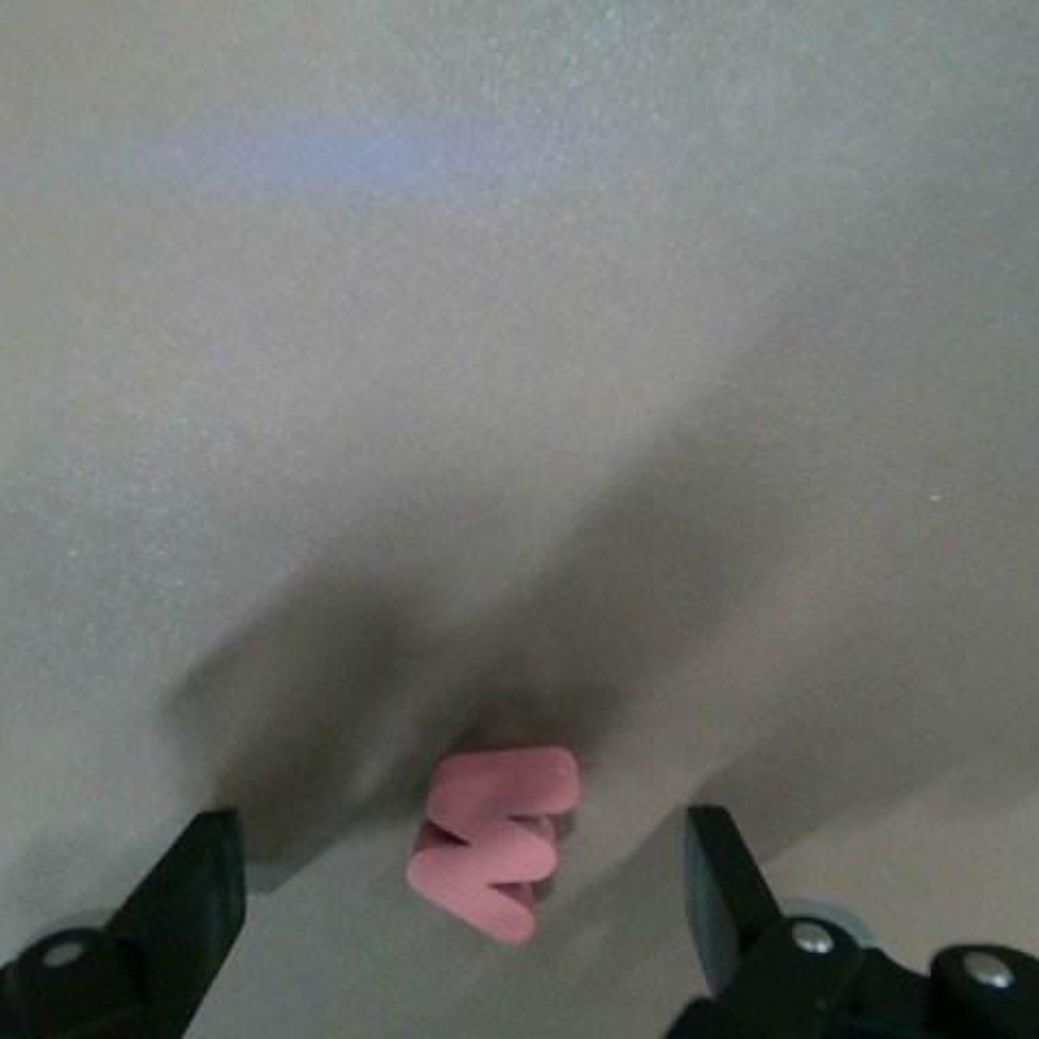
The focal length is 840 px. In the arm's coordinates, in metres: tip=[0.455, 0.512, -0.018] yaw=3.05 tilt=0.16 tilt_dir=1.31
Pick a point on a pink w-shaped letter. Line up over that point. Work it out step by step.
Pink w-shaped letter: at (483, 849)
Going straight down, the gripper lands at: (464, 828)
Gap right in the image ≈ 0.005 m
Gap up in the image ≈ 0.012 m (measured parallel to the ground, though from here the point appears below the landing spot)
Image right, in the arm's axes = (cos(yaw), sin(yaw)) = (cos(3.05), sin(3.05)) = (-0.996, 0.091)
Image up, in the arm's axes = (-sin(yaw), cos(yaw)) = (-0.091, -0.996)
Move = gap right · image right + gap up · image up = 0.005 · (-0.996, 0.091) + 0.012 · (-0.091, -0.996) = (-0.006, -0.011) m
Target = tip + move = (0.455, 0.512) + (-0.006, -0.011) = (0.449, 0.501) m
Length of the move = √((-0.006)² + (-0.011)²) = 0.013 m
Lined up to begin with (within 0.02 m)? 0.013 < 0.02, so yes
